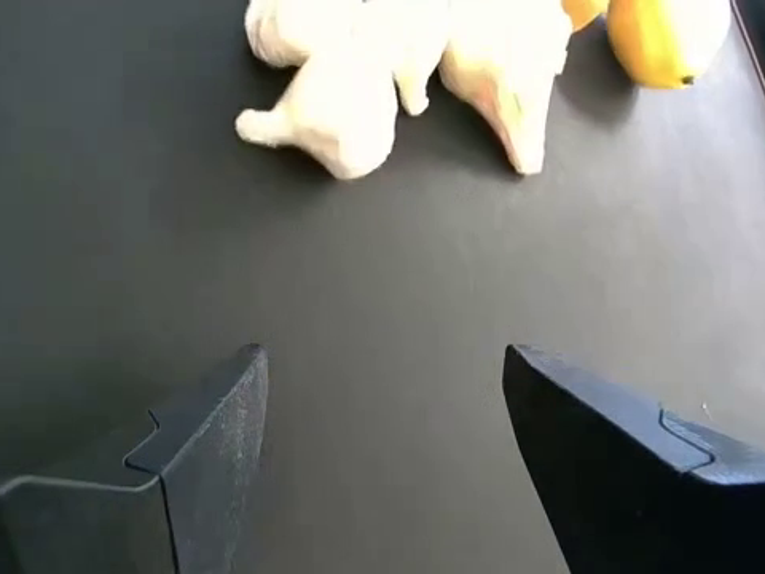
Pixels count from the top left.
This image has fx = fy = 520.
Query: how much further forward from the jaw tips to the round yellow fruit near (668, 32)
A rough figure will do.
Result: about 166 millimeters
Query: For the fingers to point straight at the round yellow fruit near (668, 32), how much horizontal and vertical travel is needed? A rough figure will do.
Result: right by 134 millimeters, then up by 82 millimeters
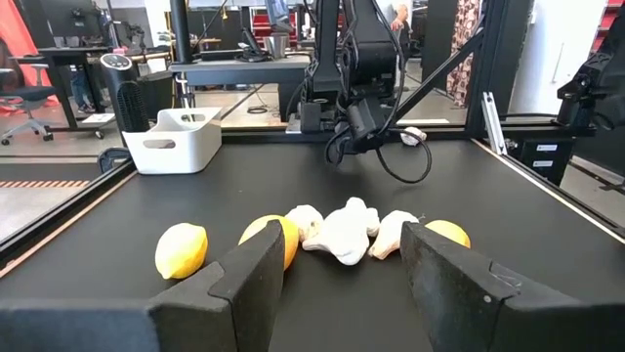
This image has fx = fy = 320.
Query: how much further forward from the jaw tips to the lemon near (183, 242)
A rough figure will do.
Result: about 189 millimeters
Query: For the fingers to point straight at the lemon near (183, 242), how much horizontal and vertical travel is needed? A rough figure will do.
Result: left by 148 millimeters, then down by 118 millimeters
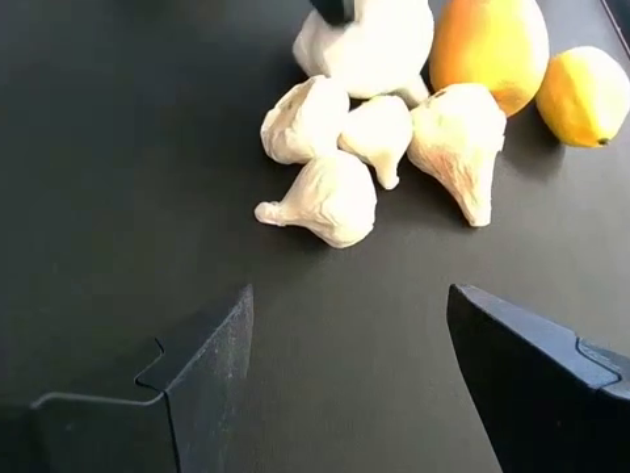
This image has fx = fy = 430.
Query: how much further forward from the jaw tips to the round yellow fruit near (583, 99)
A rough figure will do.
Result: about 168 millimeters
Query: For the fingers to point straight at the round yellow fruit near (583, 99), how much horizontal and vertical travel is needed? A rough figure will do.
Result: right by 143 millimeters, then up by 44 millimeters
